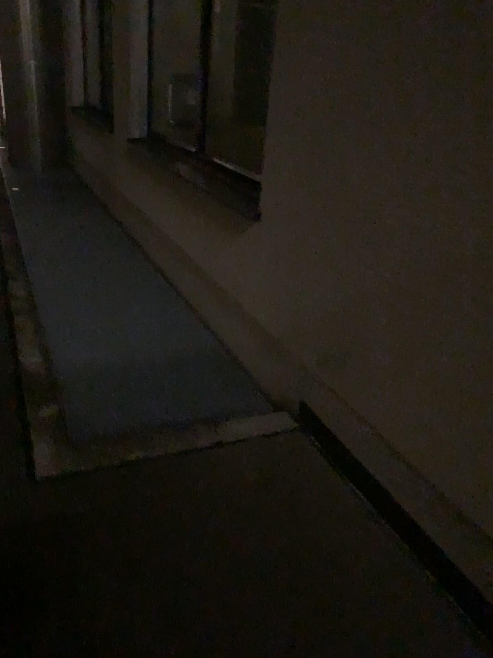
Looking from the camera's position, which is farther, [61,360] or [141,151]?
[141,151]

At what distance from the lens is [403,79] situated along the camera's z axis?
1.61 meters

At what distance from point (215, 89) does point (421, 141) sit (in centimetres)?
262

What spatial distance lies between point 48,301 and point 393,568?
2603mm

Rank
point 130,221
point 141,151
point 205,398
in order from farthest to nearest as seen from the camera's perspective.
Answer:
point 130,221
point 141,151
point 205,398

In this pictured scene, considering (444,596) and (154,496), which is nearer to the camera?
(444,596)

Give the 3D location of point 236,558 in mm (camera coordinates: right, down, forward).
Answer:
(-30, 751, 1733)

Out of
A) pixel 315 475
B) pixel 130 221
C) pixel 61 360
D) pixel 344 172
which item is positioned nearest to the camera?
pixel 344 172

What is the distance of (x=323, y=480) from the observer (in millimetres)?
2086

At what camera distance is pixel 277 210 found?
7.99ft

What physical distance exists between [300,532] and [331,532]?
11cm

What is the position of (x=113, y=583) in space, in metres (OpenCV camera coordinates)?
(-0.39, 0.78, 1.62)

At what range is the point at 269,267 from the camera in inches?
101

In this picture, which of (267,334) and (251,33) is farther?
(251,33)

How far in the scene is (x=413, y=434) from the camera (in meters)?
1.74

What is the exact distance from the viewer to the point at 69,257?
4.23 m

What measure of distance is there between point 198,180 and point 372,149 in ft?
5.70

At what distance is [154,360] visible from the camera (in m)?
2.85

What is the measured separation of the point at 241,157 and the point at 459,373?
2777mm

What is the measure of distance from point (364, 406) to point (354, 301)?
0.38 m

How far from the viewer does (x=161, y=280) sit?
4.01m

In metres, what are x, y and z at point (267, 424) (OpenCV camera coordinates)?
(0.10, 0.45, 2.40)

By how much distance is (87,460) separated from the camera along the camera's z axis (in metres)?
2.09
